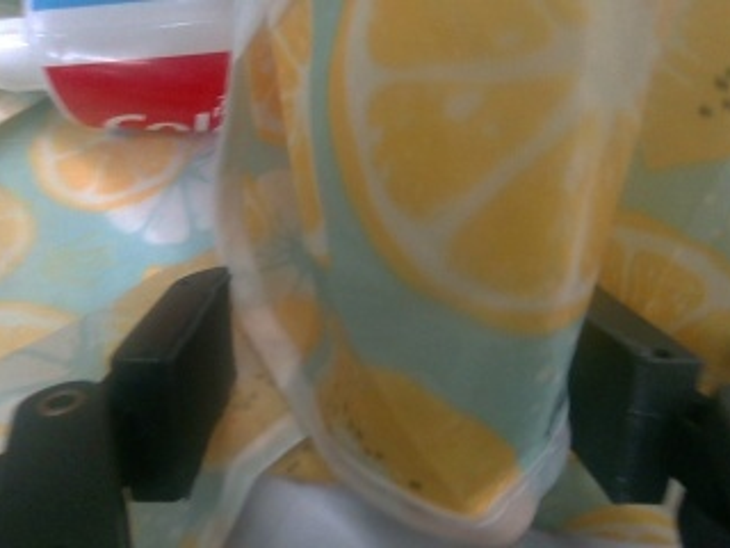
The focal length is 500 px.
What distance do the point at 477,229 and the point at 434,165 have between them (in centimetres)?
1.0

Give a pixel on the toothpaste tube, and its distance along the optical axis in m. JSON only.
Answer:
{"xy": [124, 58], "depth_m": 0.118}

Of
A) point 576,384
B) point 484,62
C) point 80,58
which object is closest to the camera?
point 484,62

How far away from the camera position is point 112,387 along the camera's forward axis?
0.067m

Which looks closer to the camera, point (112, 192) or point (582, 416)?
point (582, 416)

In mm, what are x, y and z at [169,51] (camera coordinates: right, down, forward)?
(-48, -55, 119)

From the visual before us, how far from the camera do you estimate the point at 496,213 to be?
2.62 inches

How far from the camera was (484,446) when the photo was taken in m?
0.076

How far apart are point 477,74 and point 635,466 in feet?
0.193

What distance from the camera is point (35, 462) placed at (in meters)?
0.054

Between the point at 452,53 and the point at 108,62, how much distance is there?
97 mm

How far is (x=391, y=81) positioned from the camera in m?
0.064

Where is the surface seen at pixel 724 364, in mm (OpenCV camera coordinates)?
(59, 15, 85)

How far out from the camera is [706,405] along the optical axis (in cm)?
7.0

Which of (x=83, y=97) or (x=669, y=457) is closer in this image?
(x=669, y=457)

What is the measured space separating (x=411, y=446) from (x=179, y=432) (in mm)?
35

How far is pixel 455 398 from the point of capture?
0.245 ft

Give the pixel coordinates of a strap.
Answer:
(420, 229)

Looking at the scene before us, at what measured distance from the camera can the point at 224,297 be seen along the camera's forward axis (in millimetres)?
89
